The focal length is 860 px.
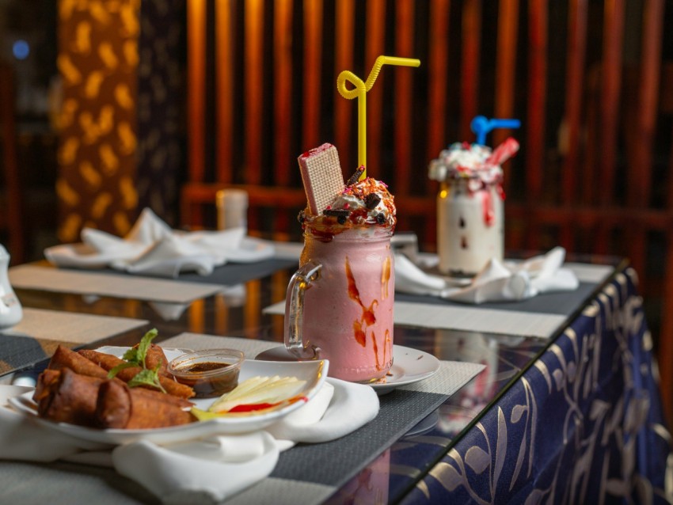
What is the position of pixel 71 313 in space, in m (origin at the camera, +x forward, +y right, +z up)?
(1.40, -0.43, -0.10)

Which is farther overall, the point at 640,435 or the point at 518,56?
the point at 518,56

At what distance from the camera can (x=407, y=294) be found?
161 centimetres

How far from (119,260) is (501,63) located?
5.81ft

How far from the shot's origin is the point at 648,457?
192 cm

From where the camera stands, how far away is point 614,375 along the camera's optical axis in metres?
1.72

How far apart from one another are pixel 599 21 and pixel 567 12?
0.78 ft

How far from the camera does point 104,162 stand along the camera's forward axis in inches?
142

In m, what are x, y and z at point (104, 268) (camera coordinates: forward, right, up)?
(1.81, -0.49, -0.03)

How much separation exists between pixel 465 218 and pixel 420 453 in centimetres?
92

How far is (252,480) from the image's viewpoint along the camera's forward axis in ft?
2.27

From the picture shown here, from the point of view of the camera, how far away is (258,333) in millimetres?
1284

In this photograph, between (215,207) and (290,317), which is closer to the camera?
(290,317)

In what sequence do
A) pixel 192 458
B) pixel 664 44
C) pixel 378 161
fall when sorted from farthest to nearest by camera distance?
pixel 664 44, pixel 378 161, pixel 192 458

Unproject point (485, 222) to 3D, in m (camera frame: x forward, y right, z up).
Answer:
(1.66, 0.29, 0.06)

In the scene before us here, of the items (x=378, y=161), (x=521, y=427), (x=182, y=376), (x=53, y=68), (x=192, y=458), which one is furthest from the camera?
(x=53, y=68)

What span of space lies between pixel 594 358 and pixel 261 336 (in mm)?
594

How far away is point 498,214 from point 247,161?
1962 millimetres

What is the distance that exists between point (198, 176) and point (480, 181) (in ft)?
6.87

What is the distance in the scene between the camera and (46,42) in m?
5.69

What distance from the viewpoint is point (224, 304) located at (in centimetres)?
149

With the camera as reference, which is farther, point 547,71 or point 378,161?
point 547,71

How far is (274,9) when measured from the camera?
3768mm
